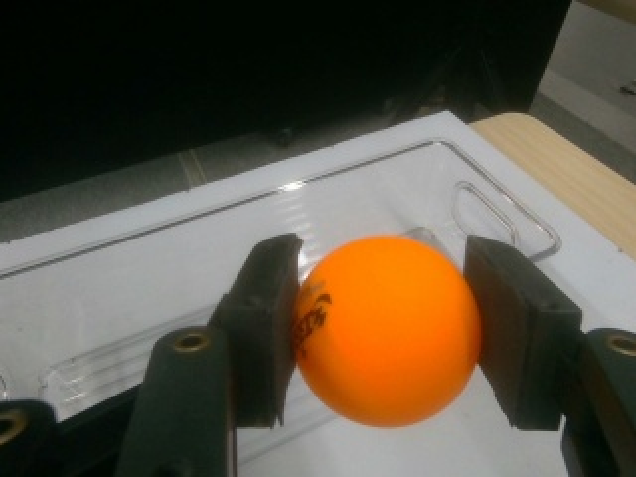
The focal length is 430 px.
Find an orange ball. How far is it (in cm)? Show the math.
Location: (386, 326)
Opposite edges: (293, 331), (479, 331)
Span in the image = 479 − 293 = 186 px
Physical span ≈ 3.6 cm
Distance = focal length × physical span / span in the image = 430 × 3.6 / 186 = 8.3 cm
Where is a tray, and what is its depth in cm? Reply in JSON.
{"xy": [50, 324], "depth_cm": 21.6}
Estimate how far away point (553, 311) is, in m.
0.07
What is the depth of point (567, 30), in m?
2.17
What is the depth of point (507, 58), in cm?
123.4
